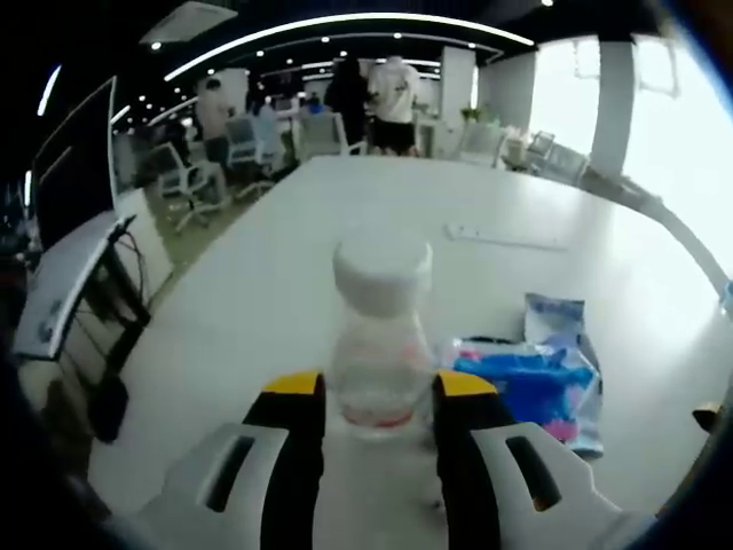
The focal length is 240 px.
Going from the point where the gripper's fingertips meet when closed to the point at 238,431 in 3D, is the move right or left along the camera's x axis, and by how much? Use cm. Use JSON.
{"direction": "left", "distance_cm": 4.1}

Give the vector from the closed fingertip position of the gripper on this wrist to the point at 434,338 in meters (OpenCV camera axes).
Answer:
(0.066, 0.025, 0.125)

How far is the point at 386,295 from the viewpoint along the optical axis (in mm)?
70

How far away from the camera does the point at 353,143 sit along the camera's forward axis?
82.06 inches

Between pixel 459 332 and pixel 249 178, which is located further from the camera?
pixel 249 178

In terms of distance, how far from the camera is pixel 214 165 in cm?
199.4

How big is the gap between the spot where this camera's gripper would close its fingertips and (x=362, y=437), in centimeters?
9.9

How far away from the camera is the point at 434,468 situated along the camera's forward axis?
14.2 centimetres

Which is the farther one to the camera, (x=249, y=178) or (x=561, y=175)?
(x=249, y=178)

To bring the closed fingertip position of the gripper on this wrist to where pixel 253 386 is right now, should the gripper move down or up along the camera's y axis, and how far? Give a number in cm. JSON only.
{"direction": "down", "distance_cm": 6.5}

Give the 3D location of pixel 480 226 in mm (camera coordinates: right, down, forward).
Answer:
(210, -85, 452)

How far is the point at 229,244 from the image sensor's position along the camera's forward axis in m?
0.39

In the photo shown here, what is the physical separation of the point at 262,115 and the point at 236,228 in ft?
7.60

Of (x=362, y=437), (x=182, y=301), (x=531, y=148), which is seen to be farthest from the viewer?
(x=531, y=148)

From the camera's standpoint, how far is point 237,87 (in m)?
2.20

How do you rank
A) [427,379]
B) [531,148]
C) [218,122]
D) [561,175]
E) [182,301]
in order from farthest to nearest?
[531,148]
[218,122]
[561,175]
[182,301]
[427,379]

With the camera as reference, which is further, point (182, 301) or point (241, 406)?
point (182, 301)

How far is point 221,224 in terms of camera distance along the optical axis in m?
2.10

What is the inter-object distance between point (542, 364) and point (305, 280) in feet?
0.97

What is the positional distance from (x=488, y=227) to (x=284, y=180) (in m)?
0.59

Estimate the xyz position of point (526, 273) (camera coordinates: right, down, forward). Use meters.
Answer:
(0.241, 0.008, 0.336)

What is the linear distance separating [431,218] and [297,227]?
0.26 m

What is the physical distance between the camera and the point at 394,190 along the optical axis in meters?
0.58

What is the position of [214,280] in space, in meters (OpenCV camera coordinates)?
(-0.248, 0.018, 0.316)

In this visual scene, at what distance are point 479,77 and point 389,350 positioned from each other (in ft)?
22.58

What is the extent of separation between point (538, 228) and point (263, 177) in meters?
2.83

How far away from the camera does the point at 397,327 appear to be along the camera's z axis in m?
0.08
